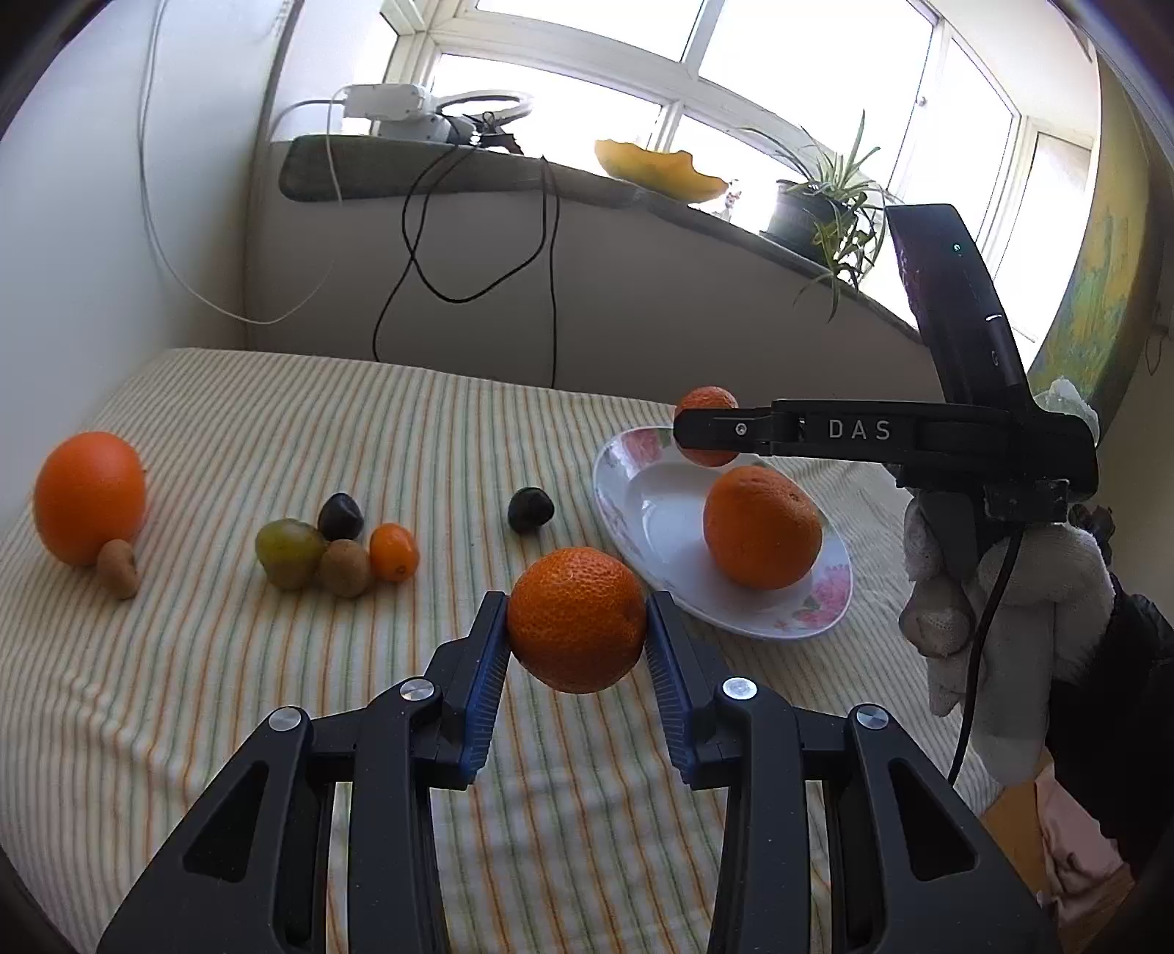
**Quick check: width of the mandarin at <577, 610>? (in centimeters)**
approx. 3.4 centimeters

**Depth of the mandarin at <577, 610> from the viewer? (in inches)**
approx. 3.9 inches

